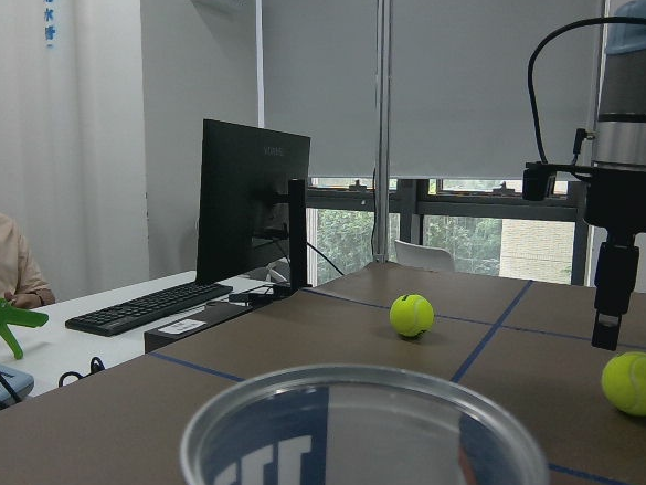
> Estimate depth: the spot at pixel 216,213. I need it in meters. Leave out the unit.
1.00
> In this picture, how far from the camera is the spot at pixel 94,101? I need it in meters. Leave out the unit.
2.32
> How far back is the spot at pixel 115,209 relative to the spot at pixel 602,454, as seen by the camera? I need it in meters. Leave out the unit.
1.87
> I want to know how far the spot at pixel 381,189 is from the camera. I need it in meters. Leave out the unit.
1.35
